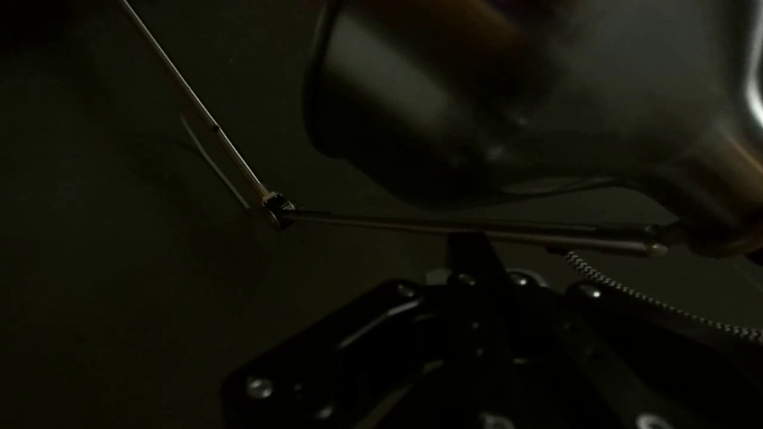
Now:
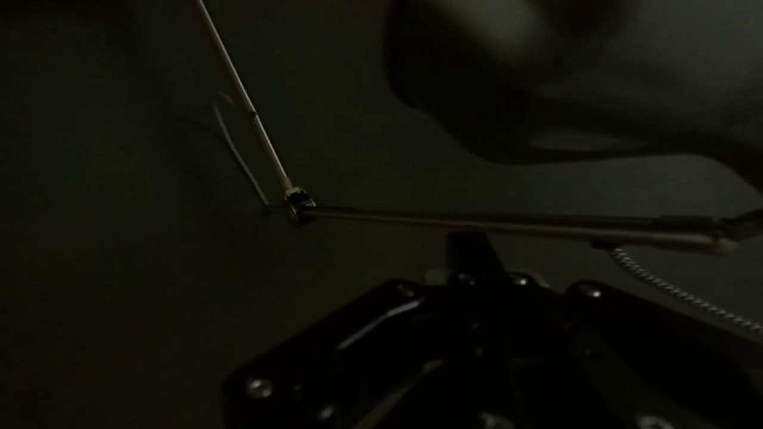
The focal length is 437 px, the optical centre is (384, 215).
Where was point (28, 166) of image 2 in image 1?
[10, 217]
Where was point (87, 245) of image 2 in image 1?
[84, 283]
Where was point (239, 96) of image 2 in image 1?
[198, 111]
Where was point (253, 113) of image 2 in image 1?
[216, 127]
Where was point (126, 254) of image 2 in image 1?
[123, 285]
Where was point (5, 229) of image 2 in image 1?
[0, 282]
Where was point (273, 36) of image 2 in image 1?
[224, 44]
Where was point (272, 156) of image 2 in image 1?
[241, 165]
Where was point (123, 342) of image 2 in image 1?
[138, 370]
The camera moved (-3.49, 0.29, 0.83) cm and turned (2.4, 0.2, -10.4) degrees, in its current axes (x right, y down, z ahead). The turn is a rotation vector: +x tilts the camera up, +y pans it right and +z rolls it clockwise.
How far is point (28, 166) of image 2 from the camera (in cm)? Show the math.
Same point in image 1: (10, 217)
Lens distortion: small
Corrected for the turn = (10, 217) rotated by (-2.4, -0.2, 10.4) degrees = (12, 167)
Disparity in x = 12 - 28 = -16 px
Pixels from centre = 12 - 384 = -372 px
Depth = (focal length × move right - pixels from centre × move ahead) / disparity = (437 × (-3.49) - (-372) × 0.83) / (-16) = (-1525.13 - (-308.76)) / (-16) = -1216.37 / (-16) = 76.0 cm
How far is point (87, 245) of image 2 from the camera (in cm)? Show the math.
Same point in image 1: (84, 283)
Lens distortion: small
Corrected for the turn = (84, 283) rotated by (-2.4, -0.2, 10.4) degrees = (71, 246)
Disparity in x = 71 - 87 = -16 px
Pixels from centre = 71 - 384 = -313 px
Depth = (focal length × move right - pixels from centre × move ahead) / disparity = (437 × (-3.49) - (-313) × 0.83) / (-16) = (-1525.13 - (-259.79)) / (-16) = -1265.34 / (-16) = 79.1 cm
